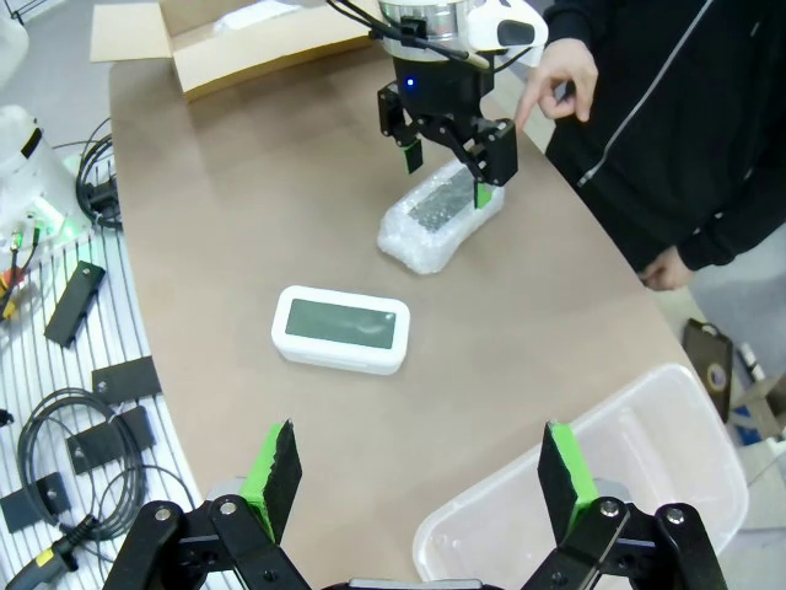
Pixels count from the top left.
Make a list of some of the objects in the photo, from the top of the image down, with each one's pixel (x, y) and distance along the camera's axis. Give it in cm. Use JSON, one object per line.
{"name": "cardboard box", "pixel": [206, 60], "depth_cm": 51.9}
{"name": "coiled black cable", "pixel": [100, 202], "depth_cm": 68.1}
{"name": "bubble wrapped package", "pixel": [424, 230], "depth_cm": 48.9}
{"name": "black rectangular plate", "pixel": [70, 311], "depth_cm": 60.2}
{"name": "white digital device", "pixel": [322, 327], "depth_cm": 44.1}
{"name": "black rectangular plate", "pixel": [710, 352], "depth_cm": 148.4}
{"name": "black rectangular plate", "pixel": [117, 384], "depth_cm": 56.9}
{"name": "clear plastic bin", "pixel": [662, 439], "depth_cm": 44.7}
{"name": "black rectangular plate", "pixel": [98, 445], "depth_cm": 53.0}
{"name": "coiled black cable", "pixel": [118, 523], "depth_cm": 49.3}

